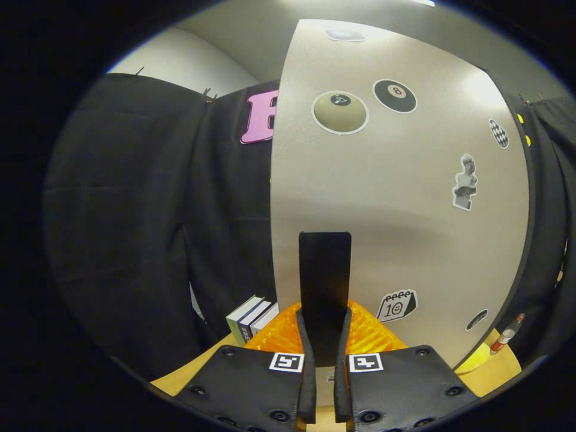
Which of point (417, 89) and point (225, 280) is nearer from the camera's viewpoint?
point (417, 89)

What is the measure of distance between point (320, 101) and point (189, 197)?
0.99 m

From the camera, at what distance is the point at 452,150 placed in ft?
0.45

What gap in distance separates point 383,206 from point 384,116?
98 millimetres

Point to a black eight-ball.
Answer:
[395, 96]

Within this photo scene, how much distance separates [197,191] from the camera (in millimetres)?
938

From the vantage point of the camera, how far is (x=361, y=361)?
63mm

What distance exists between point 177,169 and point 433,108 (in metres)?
1.08

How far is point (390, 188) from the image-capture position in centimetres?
14.9

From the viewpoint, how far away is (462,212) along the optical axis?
0.14 meters

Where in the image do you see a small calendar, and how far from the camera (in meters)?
(397,306), 0.155 meters

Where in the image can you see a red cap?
(521, 317)

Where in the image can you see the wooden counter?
(187, 378)

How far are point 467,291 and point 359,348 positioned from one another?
18.6 centimetres

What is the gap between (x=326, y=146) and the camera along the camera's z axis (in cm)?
15.1

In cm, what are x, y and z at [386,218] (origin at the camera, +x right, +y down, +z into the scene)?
(8.3, 0.2, 15.2)

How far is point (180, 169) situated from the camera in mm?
921

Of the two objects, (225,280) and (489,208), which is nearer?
(489,208)

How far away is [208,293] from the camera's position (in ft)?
2.93

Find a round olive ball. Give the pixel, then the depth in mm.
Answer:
(340, 112), 147 mm

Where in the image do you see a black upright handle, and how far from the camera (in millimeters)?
(325, 282), 128 millimeters

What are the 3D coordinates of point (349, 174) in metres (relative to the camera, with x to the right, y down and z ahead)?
(0.049, -0.039, 0.151)
